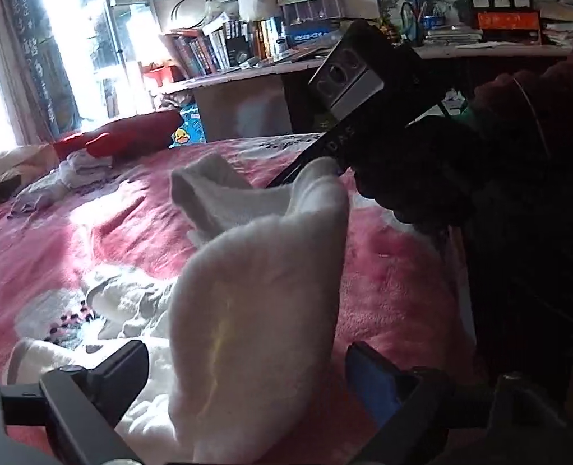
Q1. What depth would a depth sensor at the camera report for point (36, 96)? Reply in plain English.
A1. It's about 2.06 m away.

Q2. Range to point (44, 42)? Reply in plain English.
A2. Its depth is about 1.91 m.

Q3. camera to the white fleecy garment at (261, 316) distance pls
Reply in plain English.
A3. Looks like 0.14 m.

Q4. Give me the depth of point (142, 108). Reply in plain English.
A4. Close to 1.94 m.

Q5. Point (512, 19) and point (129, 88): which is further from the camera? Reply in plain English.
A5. Point (129, 88).

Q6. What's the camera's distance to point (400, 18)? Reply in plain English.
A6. It's roughly 1.46 m from the lens.

